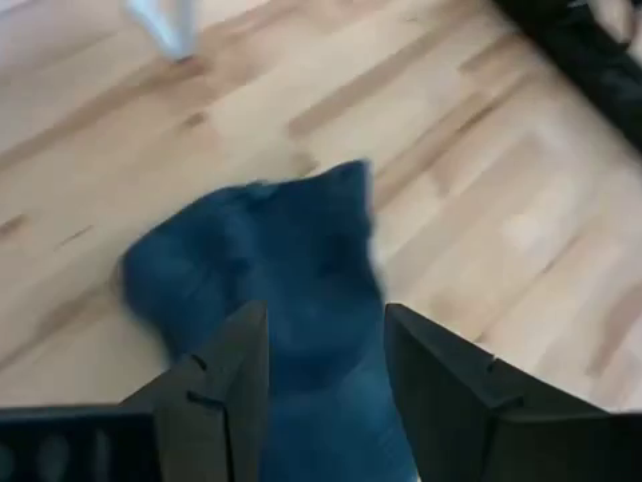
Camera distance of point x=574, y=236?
16.4 inches.
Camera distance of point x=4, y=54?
11.8 inches.
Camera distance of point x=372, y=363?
10.8 inches.
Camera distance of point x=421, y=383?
3.2 inches.
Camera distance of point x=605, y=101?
17.7 inches.
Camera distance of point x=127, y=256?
10.8 inches.
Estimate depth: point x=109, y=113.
12.3 inches.
